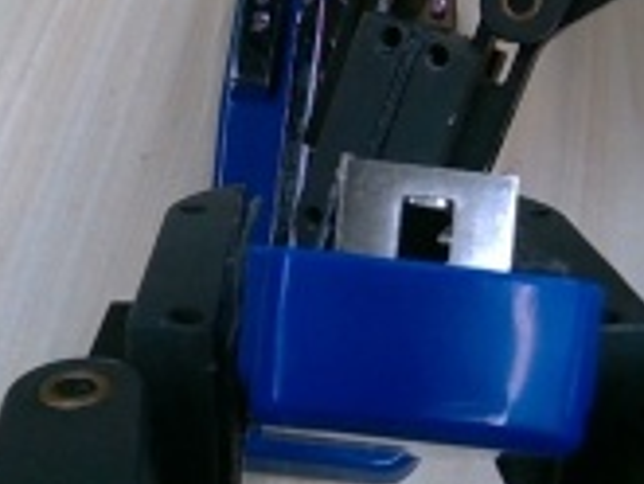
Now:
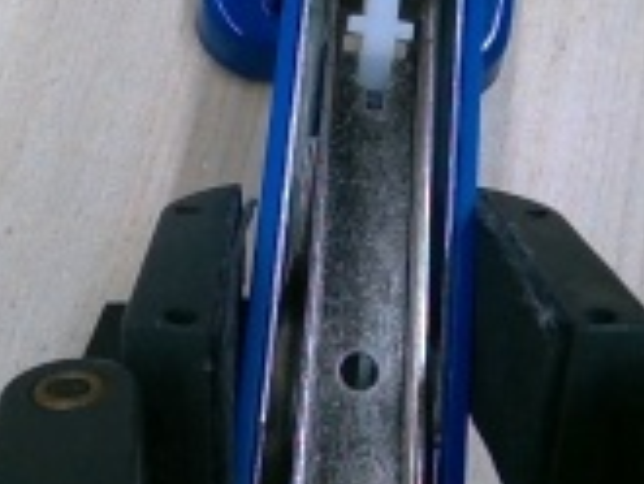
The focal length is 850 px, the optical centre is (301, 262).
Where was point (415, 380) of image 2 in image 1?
moved
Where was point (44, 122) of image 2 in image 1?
out of view
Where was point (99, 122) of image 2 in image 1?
out of view
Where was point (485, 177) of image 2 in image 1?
out of view
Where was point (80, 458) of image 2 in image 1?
on the gripper
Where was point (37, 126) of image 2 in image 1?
out of view
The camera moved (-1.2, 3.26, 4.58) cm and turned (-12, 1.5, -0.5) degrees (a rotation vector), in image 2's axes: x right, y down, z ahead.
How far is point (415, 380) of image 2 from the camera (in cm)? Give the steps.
Same point in image 1: it moved, so can't triangulate
Estimated depth ≈ 8.8 cm
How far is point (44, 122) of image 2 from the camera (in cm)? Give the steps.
Same point in image 1: out of view, so can't triangulate
Estimated depth ≈ 13.2 cm
